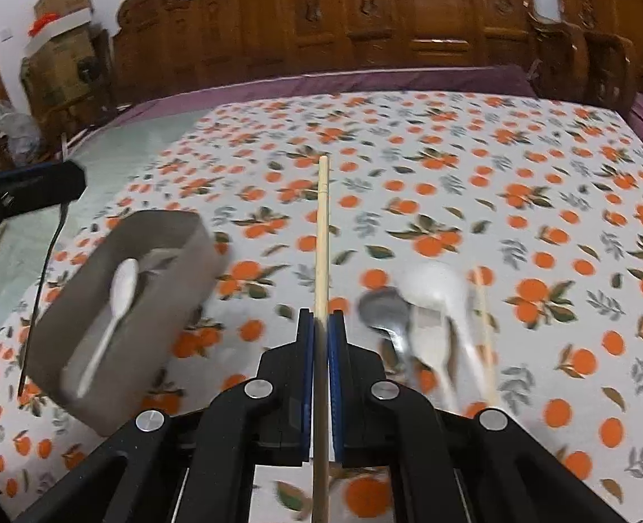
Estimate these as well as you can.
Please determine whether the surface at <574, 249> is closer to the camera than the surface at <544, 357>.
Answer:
No.
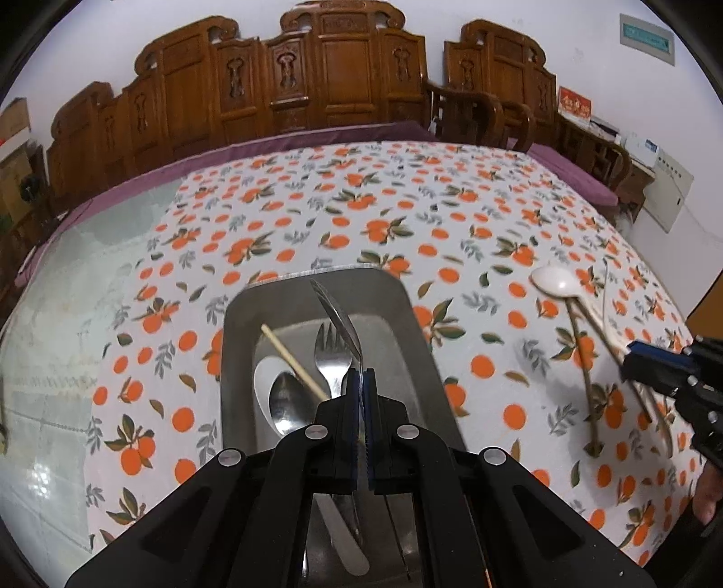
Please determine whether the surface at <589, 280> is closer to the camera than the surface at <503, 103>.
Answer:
Yes.
